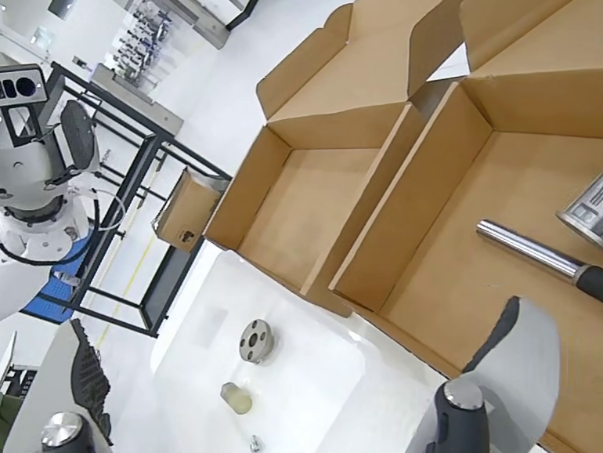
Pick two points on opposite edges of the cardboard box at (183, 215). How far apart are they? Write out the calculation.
Real size ≈ 30.2 cm
Endpoints: (169, 243), (205, 175)
Apparent size = sqrt((205 - 169)^2 + (243 - 175)^2) = 77 px
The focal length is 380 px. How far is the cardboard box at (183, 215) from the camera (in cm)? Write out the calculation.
Distance from the camera = focal length * real size / apparent size = 380 * 30.2 / 77 = 149.0 cm
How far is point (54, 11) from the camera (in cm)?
417.1
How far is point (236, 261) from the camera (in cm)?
46.7
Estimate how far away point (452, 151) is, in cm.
32.6
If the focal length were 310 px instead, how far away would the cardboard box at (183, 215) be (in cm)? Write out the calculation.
Distance from the camera = focal length * real size / apparent size = 310 * 30.2 / 77 = 121.6 cm
